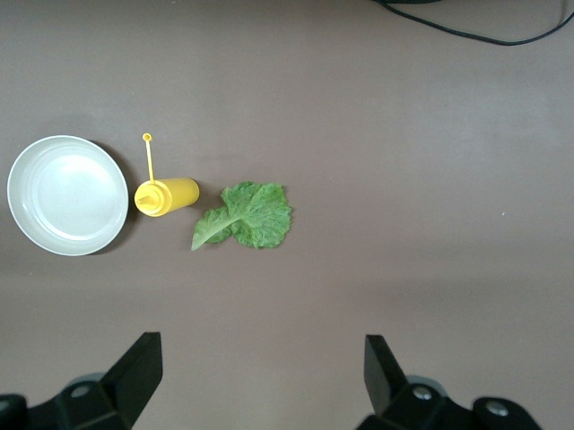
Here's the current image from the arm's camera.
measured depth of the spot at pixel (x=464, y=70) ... 21.8 in.
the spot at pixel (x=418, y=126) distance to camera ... 22.3 in.
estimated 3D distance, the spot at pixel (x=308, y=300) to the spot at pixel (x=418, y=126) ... 13.6 in.
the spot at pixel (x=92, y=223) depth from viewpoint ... 23.0 in.
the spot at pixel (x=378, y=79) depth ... 21.9 in.
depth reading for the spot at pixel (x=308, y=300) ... 23.8 in.
